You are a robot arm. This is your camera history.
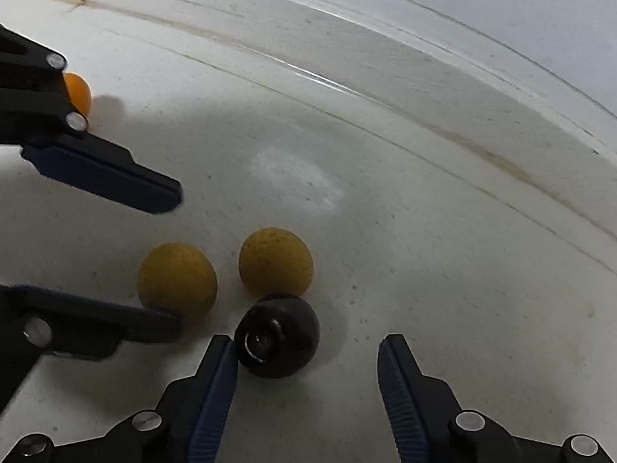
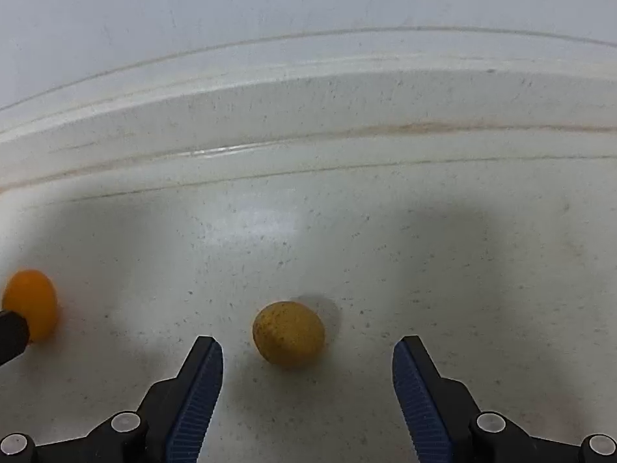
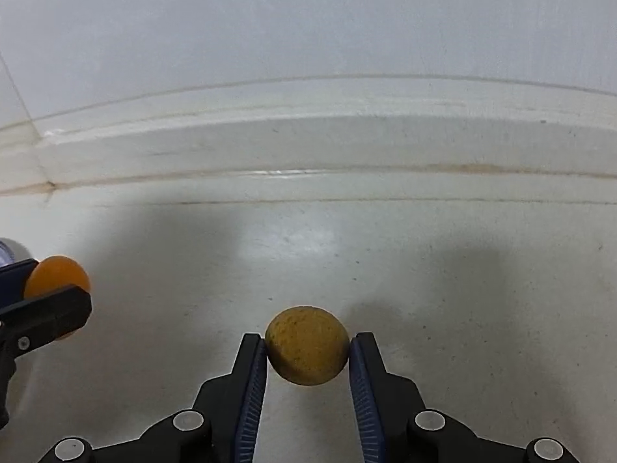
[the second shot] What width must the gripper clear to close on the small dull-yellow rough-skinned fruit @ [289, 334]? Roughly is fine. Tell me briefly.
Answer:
About 3 cm across.
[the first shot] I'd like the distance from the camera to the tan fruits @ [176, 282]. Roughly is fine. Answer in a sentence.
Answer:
It's roughly 12 cm from the lens.
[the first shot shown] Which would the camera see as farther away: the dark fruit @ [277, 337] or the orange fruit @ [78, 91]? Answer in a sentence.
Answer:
The orange fruit lies farther out.
